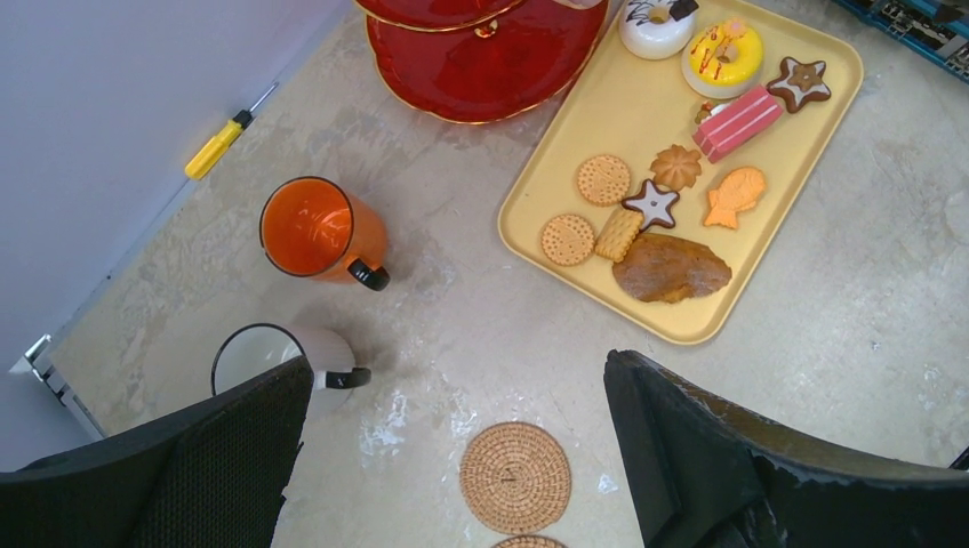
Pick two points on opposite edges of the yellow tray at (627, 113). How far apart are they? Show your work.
Physical size: about 22.4 cm
Opposite edges: (574, 87), (788, 210)
Size in the image = sqrt((788 - 574)^2 + (210 - 87)^2) = 247 px
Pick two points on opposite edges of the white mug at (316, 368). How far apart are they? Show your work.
Physical size: about 12.7 cm
Opposite edges: (217, 353), (371, 377)
Size in the image = sqrt((371 - 217)^2 + (377 - 353)^2) = 156 px
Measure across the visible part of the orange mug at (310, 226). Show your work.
Physical size: about 10.9 cm
Opposite edges: (260, 218), (385, 240)
Size in the image = sqrt((385 - 260)^2 + (240 - 218)^2) = 127 px
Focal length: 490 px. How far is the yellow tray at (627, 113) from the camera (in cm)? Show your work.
Distance = focal length * physical size / size in the image = 490 * 22.4 / 247 = 44.4 cm
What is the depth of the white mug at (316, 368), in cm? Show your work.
Distance = focal length * physical size / size in the image = 490 * 12.7 / 156 = 39.9 cm
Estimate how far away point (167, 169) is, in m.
0.535
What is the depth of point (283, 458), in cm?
12.5
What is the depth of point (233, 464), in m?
0.099
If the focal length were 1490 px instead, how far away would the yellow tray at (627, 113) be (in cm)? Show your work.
Distance = focal length * physical size / size in the image = 1490 * 22.4 / 247 = 135.1 cm
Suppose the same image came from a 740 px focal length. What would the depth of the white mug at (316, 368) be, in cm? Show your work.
Distance = focal length * physical size / size in the image = 740 * 12.7 / 156 = 60.2 cm
